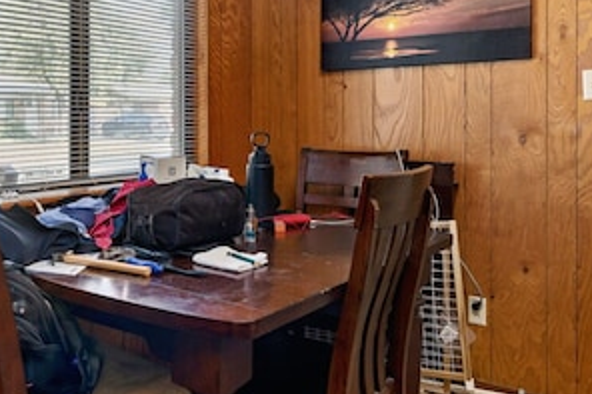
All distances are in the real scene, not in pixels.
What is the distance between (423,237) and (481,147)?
1184 millimetres

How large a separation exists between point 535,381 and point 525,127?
100cm

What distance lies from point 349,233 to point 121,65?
3.34 feet

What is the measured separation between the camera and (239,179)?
2.91 m

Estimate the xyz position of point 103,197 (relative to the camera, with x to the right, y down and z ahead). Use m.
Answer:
(-0.67, 0.00, 2.19)

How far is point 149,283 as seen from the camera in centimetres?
153

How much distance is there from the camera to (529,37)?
2739 mm

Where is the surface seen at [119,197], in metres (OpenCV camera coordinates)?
(-0.55, 0.00, 1.96)

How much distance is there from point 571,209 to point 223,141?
4.50 ft

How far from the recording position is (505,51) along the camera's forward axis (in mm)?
2790

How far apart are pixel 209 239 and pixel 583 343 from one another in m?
1.64

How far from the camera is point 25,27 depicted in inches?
75.6

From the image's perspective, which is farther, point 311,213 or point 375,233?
point 311,213

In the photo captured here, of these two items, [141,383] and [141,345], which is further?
[141,345]

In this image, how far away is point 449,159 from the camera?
9.77 ft

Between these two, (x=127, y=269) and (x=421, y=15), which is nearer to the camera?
(x=127, y=269)

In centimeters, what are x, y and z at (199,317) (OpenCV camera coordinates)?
(-19, 23, 129)

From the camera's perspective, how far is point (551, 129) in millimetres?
2756

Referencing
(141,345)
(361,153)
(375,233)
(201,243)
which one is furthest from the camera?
(361,153)

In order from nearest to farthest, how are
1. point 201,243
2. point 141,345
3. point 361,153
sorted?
point 201,243 < point 141,345 < point 361,153

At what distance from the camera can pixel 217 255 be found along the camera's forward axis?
1.76 metres

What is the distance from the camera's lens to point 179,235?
1792 millimetres

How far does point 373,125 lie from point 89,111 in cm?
139
